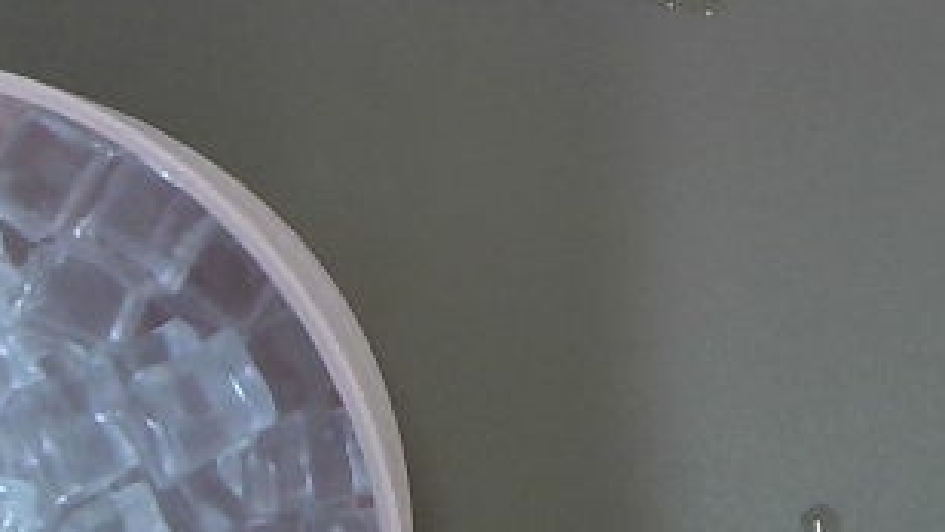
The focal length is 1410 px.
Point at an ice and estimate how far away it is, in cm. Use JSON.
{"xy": [206, 402], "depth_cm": 29.8}
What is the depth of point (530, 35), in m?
0.35
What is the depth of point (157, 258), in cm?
29.5
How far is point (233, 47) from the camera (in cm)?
35.4
